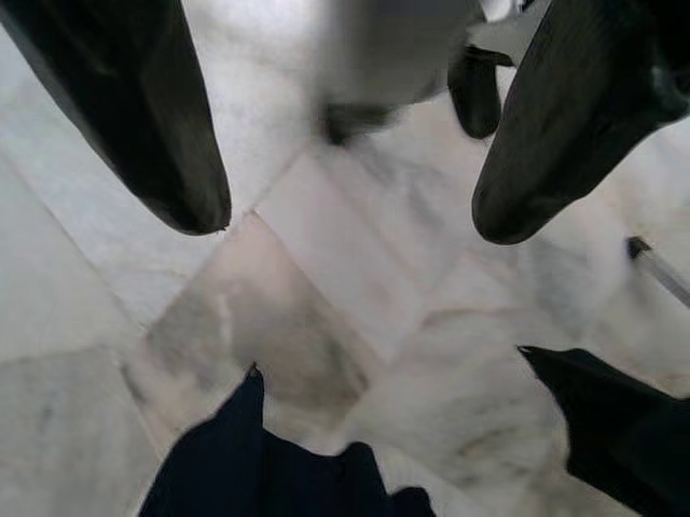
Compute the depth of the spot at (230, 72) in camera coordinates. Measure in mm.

586 mm.

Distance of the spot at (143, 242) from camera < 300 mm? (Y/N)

N.

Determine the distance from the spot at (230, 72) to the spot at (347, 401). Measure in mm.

507 mm.

